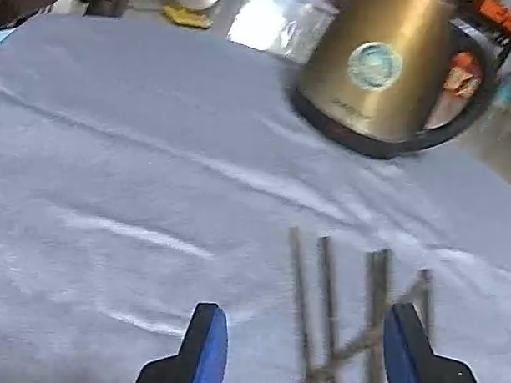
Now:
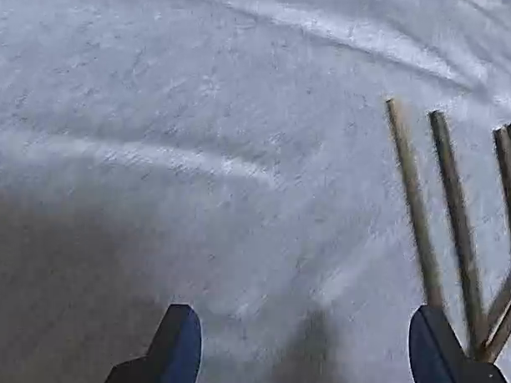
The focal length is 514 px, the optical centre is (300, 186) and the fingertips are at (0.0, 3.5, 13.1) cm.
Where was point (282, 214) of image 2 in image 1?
[214, 276]
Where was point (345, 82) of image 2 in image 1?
[263, 214]
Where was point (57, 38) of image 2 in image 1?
[89, 165]
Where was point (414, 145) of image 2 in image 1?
[307, 255]
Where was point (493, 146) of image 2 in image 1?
[365, 261]
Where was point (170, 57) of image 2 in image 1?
[156, 186]
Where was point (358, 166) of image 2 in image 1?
[265, 261]
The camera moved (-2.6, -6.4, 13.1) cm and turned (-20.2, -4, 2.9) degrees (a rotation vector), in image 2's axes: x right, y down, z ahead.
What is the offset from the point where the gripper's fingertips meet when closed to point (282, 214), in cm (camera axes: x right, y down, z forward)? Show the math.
In image 1: (214, 276)
Lens distortion: small
Corrected for the turn = (214, 276) rotated by (20.2, 4, -2.9) degrees = (251, 96)
Parallax in y = 96 − 214 = -118 px
Pixels from centre = 96 − 186 = -90 px
Depth = (focal length × move down − pixels from centre × move ahead) / parallax = (514 × (-6.4) − (-90) × 13.1) / (-118) = (-3289.6 − (-1179)) / (-118) = -2110.6 / (-118) = 17.9 cm
Right of the camera = (x − centre x) × depth / focal length = (282 − 300) × 17.9 / 514 = -0.6 cm
Down from the camera = (y − centre y) × depth / focal length = (214 − 186) × 17.9 / 514 = 1.0 cm
Offset = (right, down, depth) − fingertips = (-0.6, 1.0, 17.9) − (0.0, 3.5, 13.1) = (-0.6, -2.5, 4.8) cm
Would the fingertips close on that exact spot? no
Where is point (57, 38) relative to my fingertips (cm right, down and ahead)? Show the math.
In image 1: (89, 165)
Lens distortion: too large to triangulate
Estimated depth ≈ 19.5 cm
Right of the camera ≈ -10.4 cm
Down from the camera ≈ -6.3 cm
Offset = (right, down, depth) − fingertips = (-10.4, -6.3, 19.5) − (0.0, 3.5, 13.1) = (-10.4, -9.8, 6.4) cm
Would the fingertips close on that exact spot? no
